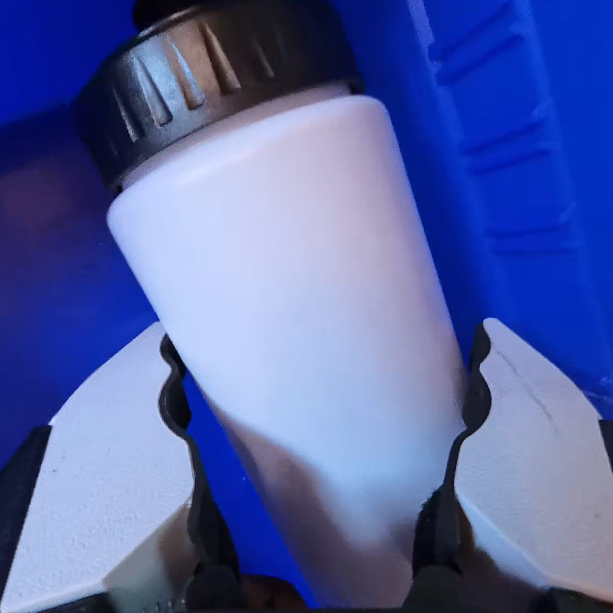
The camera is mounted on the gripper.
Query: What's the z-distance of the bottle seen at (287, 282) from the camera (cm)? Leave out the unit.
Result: 8.5
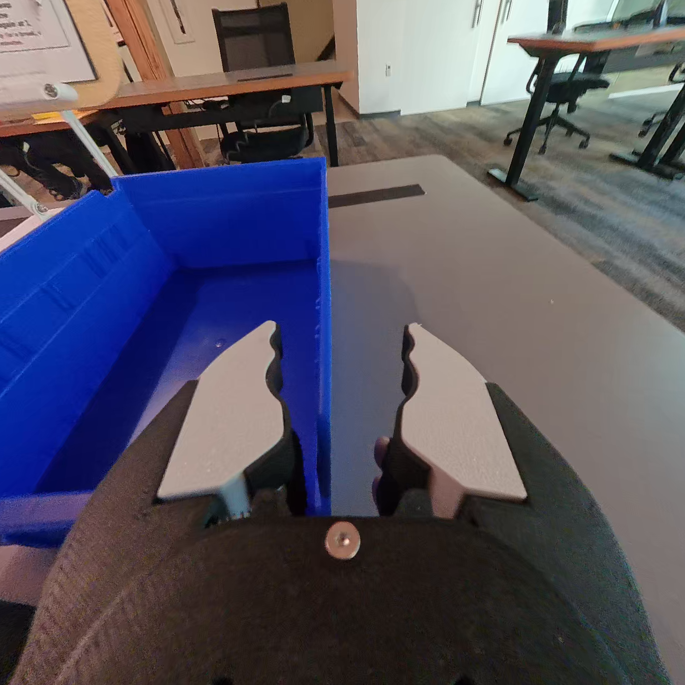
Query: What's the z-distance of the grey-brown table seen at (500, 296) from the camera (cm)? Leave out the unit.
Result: 27.8
